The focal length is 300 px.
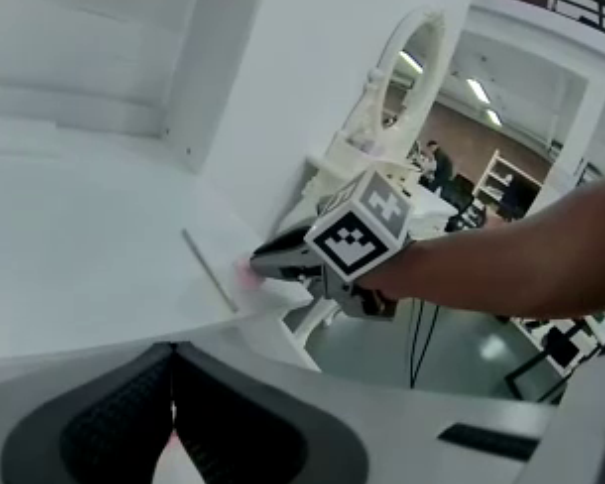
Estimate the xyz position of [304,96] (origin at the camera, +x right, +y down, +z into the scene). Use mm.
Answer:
(35, -523, 1059)

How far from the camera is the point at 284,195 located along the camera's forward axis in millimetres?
1351

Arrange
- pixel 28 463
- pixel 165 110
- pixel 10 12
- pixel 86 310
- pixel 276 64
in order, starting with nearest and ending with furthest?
1. pixel 28 463
2. pixel 86 310
3. pixel 10 12
4. pixel 165 110
5. pixel 276 64

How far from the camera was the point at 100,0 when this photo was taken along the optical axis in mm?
410

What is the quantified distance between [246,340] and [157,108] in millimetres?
602

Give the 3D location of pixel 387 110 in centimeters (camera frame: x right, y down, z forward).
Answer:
(50.8, -70.1, 167.3)

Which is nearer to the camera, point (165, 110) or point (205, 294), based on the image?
point (205, 294)

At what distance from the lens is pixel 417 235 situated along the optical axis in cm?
150.9

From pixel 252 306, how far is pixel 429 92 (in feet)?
5.999

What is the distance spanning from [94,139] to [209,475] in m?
0.674

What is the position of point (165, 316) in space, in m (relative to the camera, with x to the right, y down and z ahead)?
(-0.138, 0.083, 0.294)

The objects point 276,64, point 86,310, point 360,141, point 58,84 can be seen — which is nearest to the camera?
point 86,310

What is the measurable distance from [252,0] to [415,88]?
57.93 inches

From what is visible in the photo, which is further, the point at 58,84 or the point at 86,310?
the point at 58,84

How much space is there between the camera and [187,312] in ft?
1.041

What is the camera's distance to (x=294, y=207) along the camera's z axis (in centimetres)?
144.8

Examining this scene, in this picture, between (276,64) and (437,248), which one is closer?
(437,248)

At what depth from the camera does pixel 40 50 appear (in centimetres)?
37.7

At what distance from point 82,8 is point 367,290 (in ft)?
2.422

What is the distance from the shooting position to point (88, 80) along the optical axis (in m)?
0.495

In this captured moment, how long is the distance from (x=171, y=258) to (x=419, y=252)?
29.0 centimetres

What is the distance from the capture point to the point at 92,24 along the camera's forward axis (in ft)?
1.408

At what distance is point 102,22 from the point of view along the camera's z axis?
442 mm
